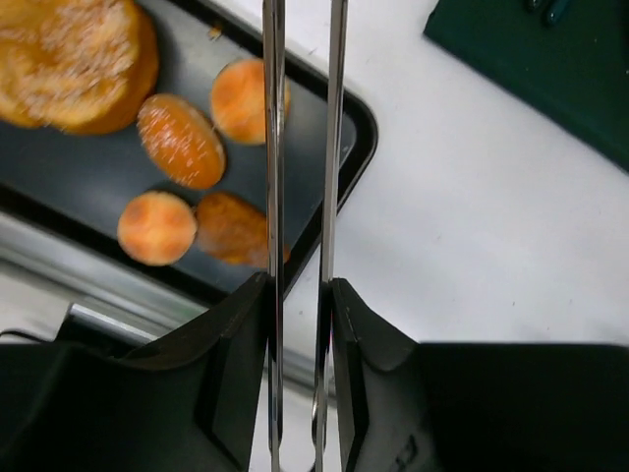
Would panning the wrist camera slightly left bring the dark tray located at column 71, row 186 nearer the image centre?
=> yes
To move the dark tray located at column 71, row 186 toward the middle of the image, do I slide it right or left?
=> right
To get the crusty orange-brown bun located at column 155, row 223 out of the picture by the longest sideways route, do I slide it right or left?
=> right
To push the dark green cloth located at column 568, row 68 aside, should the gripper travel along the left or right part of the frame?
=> right
